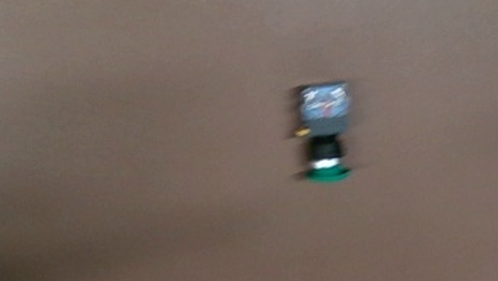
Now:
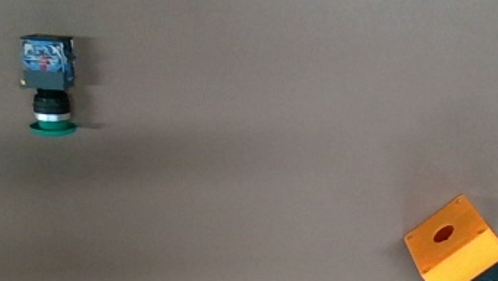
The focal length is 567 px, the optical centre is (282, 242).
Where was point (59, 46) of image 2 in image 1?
[337, 90]
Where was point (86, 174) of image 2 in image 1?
[348, 218]
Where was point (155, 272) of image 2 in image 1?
out of view
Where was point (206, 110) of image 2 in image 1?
[466, 130]
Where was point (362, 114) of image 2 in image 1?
out of view
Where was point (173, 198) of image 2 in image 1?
[432, 226]
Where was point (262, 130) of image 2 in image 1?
out of view
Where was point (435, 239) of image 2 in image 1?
out of view
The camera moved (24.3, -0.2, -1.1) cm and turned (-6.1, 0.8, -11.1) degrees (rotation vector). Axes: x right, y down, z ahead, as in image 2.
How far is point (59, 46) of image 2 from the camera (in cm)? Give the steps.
In image 1: (337, 90)
Lens distortion: small
Without the rotation = (337, 90) rotated by (6.1, -0.8, 11.1) degrees = (366, 37)
Parallax in x = 366 − 59 = 307 px
Pixels from centre = 366 − 282 = 84 px
Depth = (focal length × move right − pixels from centre × move ahead) / parallax = (567 × 24.3 − 84 × (-1.1)) / 307 = (13778.1 − (-92.4)) / 307 = 13870.5 / 307 = 45.2 cm
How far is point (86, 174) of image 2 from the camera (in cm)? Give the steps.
In image 1: (348, 218)
Lens distortion: small
Without the rotation = (348, 218) rotated by (6.1, -0.8, 11.1) degrees = (350, 170)
Parallax in x = 350 − 86 = 264 px
Pixels from centre = 350 − 282 = 68 px
Depth = (focal length × move right − pixels from centre × move ahead) / parallax = (567 × 24.3 − 68 × (-1.1)) / 264 = (13778.1 − (-74.8)) / 264 = 13852.9 / 264 = 52.5 cm
